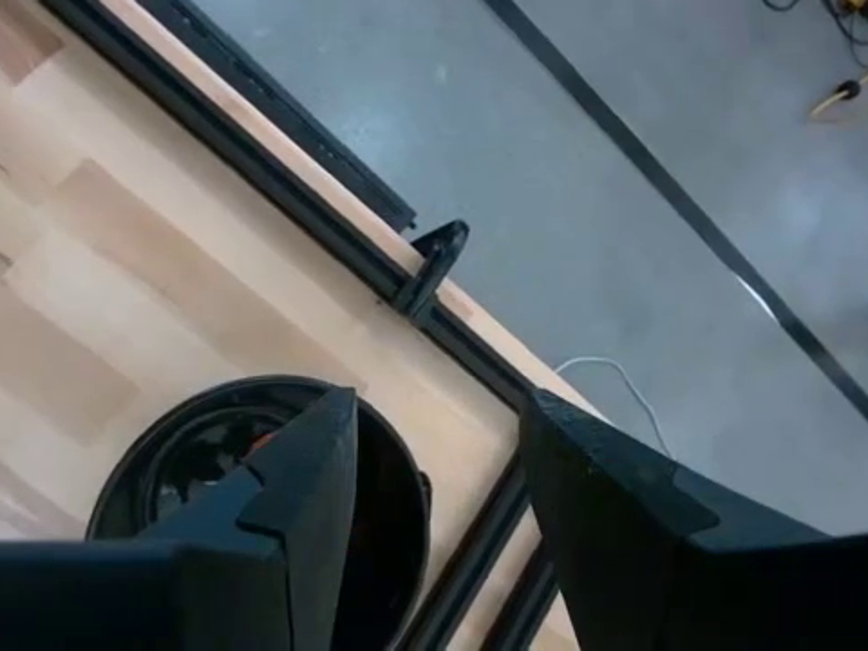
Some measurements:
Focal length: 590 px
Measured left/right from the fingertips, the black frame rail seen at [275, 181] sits 89 mm left.
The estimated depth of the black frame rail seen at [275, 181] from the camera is 373 mm.
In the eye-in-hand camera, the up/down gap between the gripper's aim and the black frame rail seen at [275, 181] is 8 mm up.
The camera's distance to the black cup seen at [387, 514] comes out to 299 mm.
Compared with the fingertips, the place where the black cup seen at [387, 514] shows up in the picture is lower.
